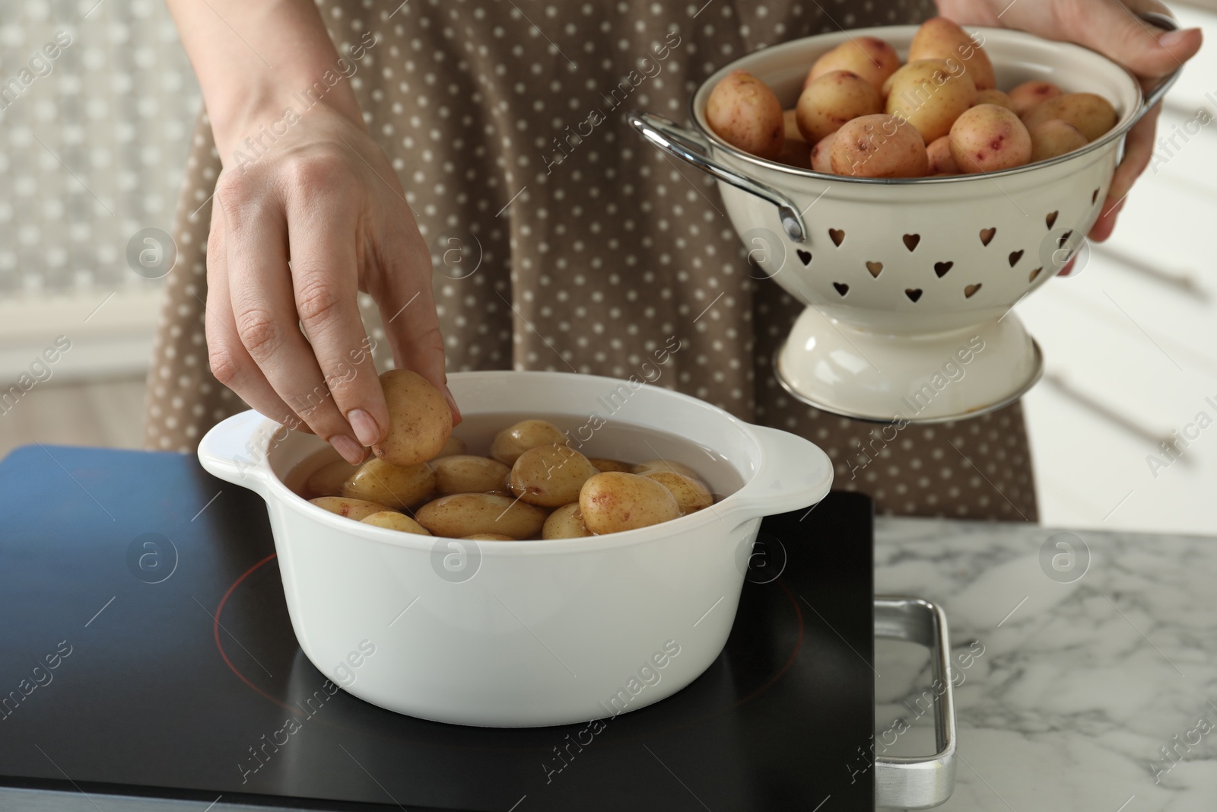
> Can you measure the white colander at 912,239 to the potato held in fingers at 413,419, in metres? Return JSON.
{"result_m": 0.25}
> Need depth of the white colander at 912,239 from the camera. Answer in metres. Return JSON.
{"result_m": 0.81}
> How far into the scene is the potato held in fingers at 413,419, counting from the camera, in metres? Return JSON.
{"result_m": 0.84}
> How far does the point at 46,632 sit from the white ceramic pot at 529,590, in metres? Return JSON.
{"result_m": 0.28}
